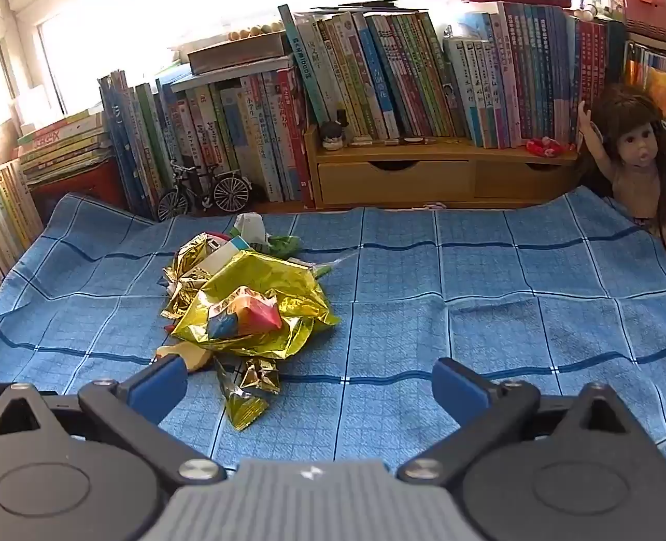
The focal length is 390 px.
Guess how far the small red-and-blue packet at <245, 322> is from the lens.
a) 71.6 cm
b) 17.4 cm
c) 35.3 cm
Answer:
c) 35.3 cm
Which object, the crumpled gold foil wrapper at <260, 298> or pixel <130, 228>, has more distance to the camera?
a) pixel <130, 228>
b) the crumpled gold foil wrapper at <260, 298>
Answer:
a) pixel <130, 228>
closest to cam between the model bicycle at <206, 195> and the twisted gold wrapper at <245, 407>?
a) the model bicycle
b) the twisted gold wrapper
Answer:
b) the twisted gold wrapper
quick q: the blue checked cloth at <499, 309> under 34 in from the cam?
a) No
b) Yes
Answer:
b) Yes
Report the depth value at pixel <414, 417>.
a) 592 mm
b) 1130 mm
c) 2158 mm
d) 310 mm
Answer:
d) 310 mm
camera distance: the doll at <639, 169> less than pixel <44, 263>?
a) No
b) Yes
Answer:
b) Yes
